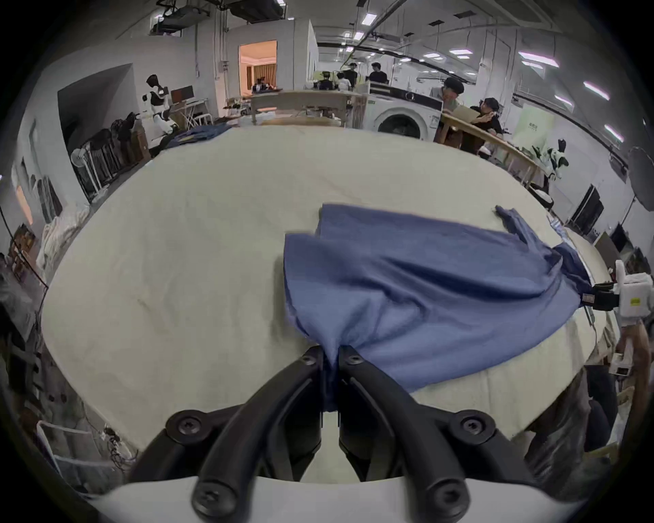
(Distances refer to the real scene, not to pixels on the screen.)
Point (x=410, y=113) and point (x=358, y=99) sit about 39.6 cm from each other.
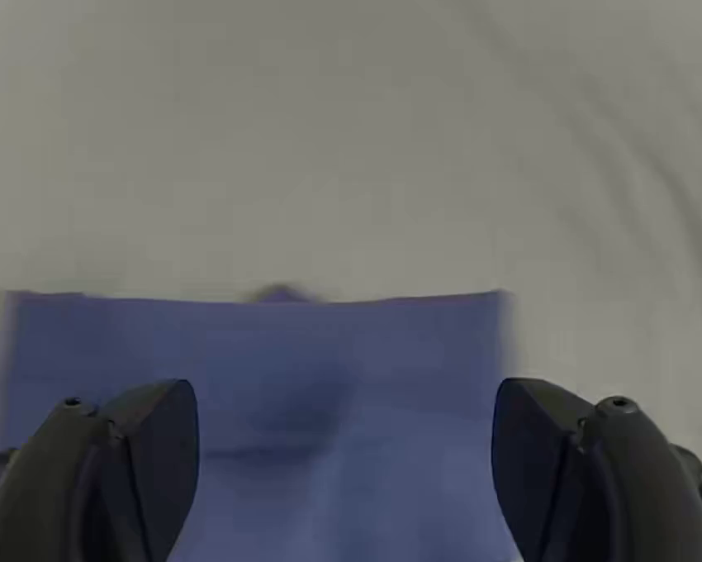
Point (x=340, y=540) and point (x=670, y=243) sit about 29.2 cm from each other.
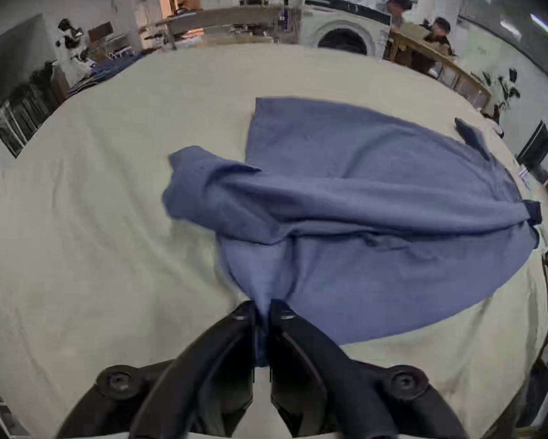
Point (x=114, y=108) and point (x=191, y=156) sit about 27.8 cm from each other.
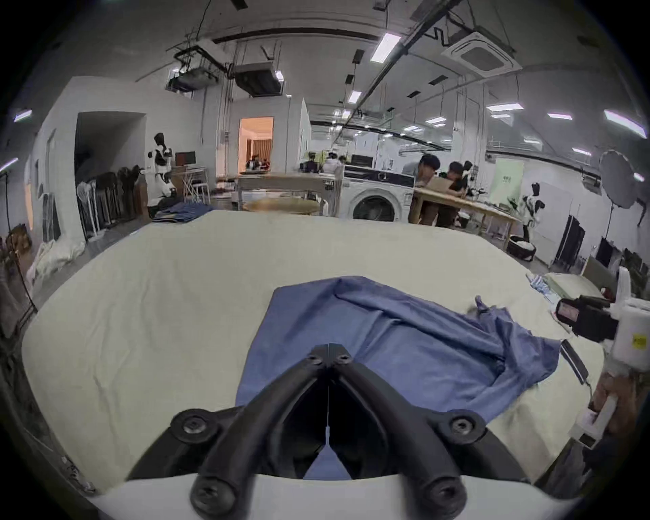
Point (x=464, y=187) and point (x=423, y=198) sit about 94.1 cm from each other.
